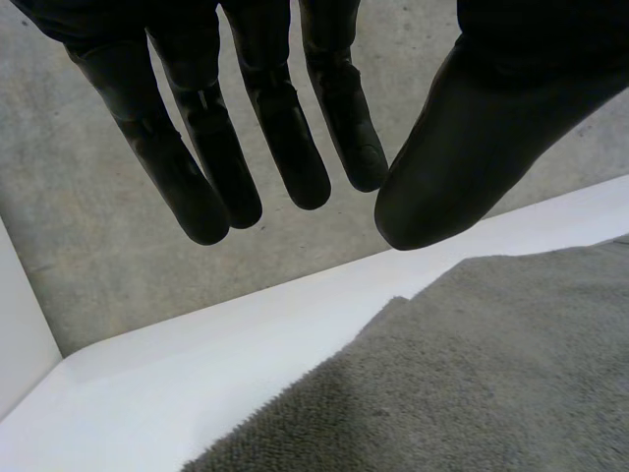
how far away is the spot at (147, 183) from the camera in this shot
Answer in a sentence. The depth of the spot at (147, 183) is 592 millimeters.
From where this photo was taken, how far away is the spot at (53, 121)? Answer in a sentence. Seen from the camera, the spot at (53, 121) lies at a depth of 556 millimeters.
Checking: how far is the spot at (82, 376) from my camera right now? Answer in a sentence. By my estimate, the spot at (82, 376) is 488 millimeters from the camera.
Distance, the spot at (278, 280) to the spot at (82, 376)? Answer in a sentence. Measured in 3D, the distance from the spot at (278, 280) to the spot at (82, 376) is 306 millimeters.
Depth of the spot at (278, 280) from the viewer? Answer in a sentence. The photo places the spot at (278, 280) at a depth of 653 millimeters.
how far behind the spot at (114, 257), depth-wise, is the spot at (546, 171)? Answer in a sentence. Taking the spot at (114, 257) as the reference, the spot at (546, 171) is farther away by 118 millimeters.
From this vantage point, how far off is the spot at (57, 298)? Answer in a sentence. The spot at (57, 298) is at a depth of 593 millimeters.
